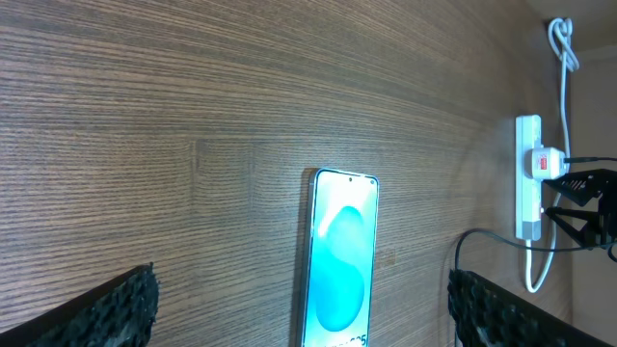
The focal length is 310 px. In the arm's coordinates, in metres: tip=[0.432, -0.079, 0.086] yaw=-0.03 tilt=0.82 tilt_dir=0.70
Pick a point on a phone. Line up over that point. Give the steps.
Phone: pixel (343, 192)
Where the gripper would land: (193, 241)
Error right in the picture ≈ 0.110 m
Error up in the picture ≈ 0.027 m
Picture right, in the arm's axes = (cos(yaw), sin(yaw)) = (cos(-0.03), sin(-0.03)) = (1.000, -0.030)
Picture up, in the arm's axes = (-sin(yaw), cos(yaw)) = (0.030, 1.000)
Move = error right * picture right + error up * picture up = 0.110 * (1.000, -0.030) + 0.027 * (0.030, 1.000) = (0.111, 0.024) m
New position = tip + move = (0.432, -0.079) + (0.111, 0.024) = (0.543, -0.055) m
Length of the move = sqrt(0.111^2 + 0.024^2) = 0.114 m
Already lined up (within 0.02 m)? 0.114 >= 0.02, so no
